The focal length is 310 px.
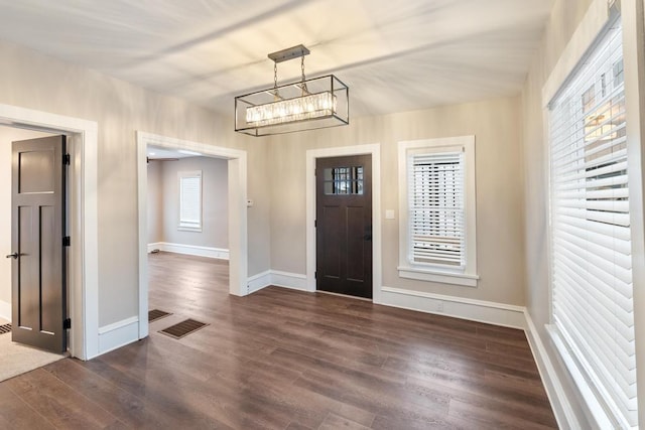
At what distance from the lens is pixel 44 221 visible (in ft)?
9.83

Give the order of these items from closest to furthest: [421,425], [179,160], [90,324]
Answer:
1. [421,425]
2. [90,324]
3. [179,160]

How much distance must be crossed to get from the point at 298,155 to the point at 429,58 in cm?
263

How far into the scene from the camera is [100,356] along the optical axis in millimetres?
2867

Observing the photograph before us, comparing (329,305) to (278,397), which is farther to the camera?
(329,305)

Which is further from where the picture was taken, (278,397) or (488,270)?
(488,270)

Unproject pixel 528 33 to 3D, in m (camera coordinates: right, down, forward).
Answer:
(1.48, -1.30, 2.21)

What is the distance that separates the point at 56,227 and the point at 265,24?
268 cm

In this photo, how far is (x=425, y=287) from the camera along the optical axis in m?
4.01

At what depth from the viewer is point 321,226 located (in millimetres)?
4793

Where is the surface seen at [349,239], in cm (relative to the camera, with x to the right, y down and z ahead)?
(40, 36, 460)

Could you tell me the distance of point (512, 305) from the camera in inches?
139

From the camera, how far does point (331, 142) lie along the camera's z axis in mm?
4570

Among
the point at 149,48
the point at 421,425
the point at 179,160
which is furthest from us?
the point at 179,160

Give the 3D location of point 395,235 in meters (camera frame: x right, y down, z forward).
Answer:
(0.99, 0.27, 4.17)

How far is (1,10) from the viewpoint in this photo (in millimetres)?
1925

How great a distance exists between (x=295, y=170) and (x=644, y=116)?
4213 mm

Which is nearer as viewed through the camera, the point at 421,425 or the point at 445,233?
the point at 421,425

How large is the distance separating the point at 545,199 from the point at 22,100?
4059 mm

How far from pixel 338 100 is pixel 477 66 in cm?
153

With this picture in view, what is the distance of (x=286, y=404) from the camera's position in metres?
2.21

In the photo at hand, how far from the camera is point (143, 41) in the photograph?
2.30 metres

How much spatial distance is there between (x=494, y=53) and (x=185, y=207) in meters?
8.06
